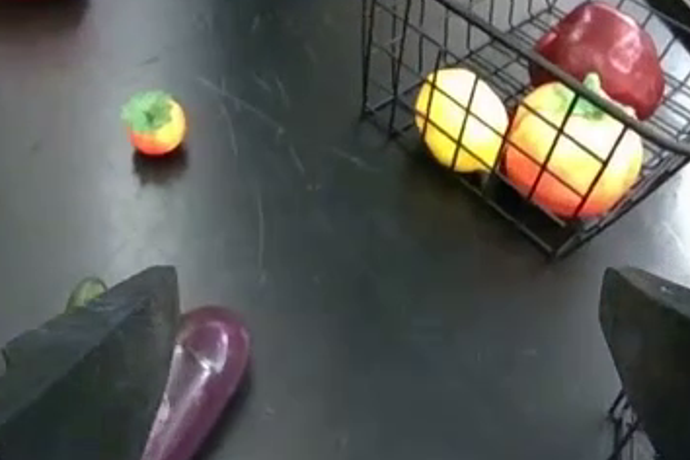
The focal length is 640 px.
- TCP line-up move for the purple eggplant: Left by 7cm / down by 10cm.
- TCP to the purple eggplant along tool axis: 14cm.
